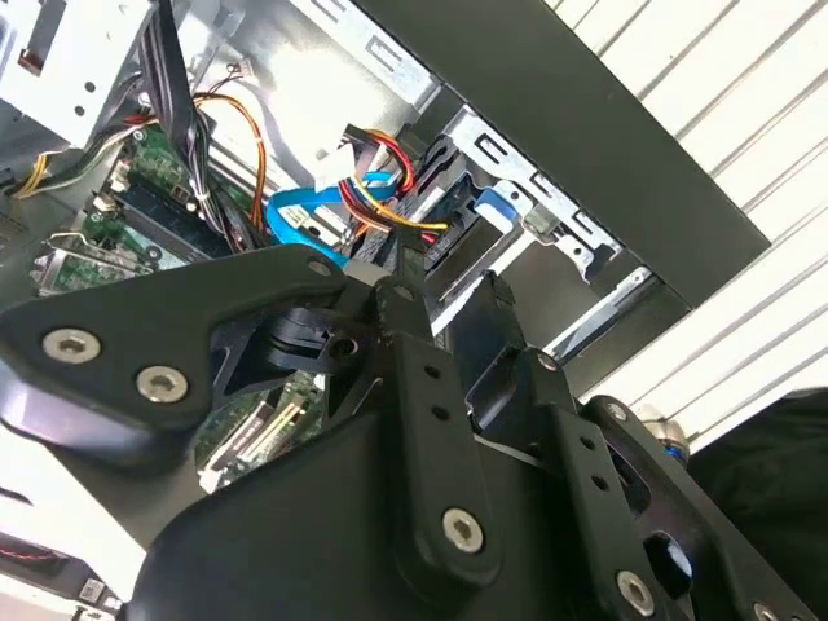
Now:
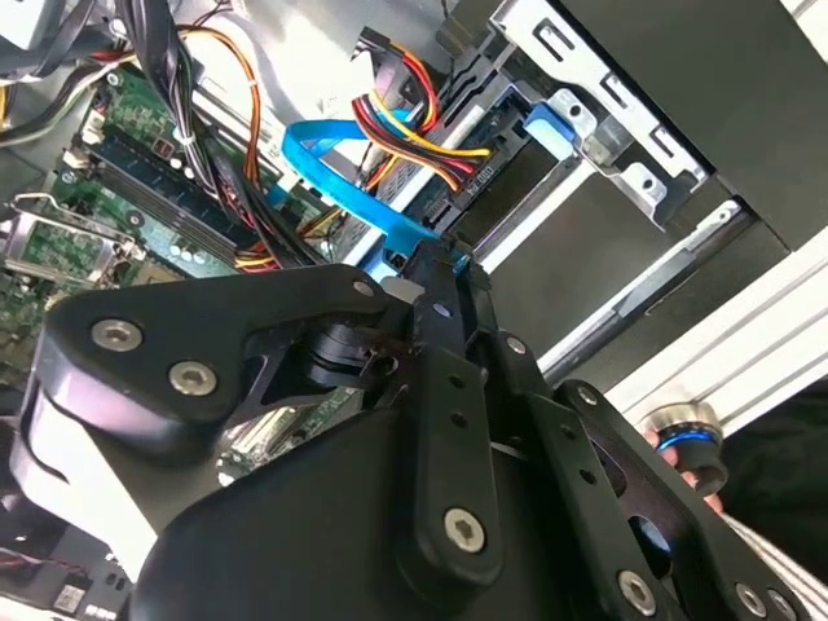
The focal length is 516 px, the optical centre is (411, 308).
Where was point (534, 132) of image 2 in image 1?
[482, 212]
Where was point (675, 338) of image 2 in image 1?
[604, 375]
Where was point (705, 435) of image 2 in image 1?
[673, 451]
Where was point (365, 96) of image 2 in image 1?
[348, 178]
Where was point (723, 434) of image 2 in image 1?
[690, 450]
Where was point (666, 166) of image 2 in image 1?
[588, 240]
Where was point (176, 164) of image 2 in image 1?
[191, 208]
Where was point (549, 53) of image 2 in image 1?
[488, 158]
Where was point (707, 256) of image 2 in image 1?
[625, 311]
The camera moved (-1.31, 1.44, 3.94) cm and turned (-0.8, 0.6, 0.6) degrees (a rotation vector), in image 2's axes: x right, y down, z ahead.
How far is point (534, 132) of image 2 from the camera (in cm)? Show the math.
In image 1: (482, 212)
Lens distortion: small
Corrected for the turn = (482, 212) rotated by (0.8, -0.6, -0.6) degrees = (476, 204)
Shift in y = 204 - 132 = 72 px
Pixels from centre = 204 - 308 = -104 px
Depth = (focal length · move down - pixels from centre · move ahead) / shift = (516 · 1.44 - (-104) · 3.94) / 72 = (743.04 - (-409.76)) / 72 = 1152.8 / 72 = 16.0 cm
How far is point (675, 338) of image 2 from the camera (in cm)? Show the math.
In image 1: (604, 375)
Lens distortion: small
Corrected for the turn = (604, 375) rotated by (0.8, -0.6, -0.6) degrees = (598, 365)
Shift in x = 598 - 675 = -77 px
Pixels from centre = 598 - 411 = 187 px
Depth = (focal length · move right - pixels from centre · move ahead) / shift = (516 · (-1.31) - 187 · 3.94) / (-77) = (-675.96 - 736.78) / (-77) = -1412.74 / (-77) = 18.3 cm
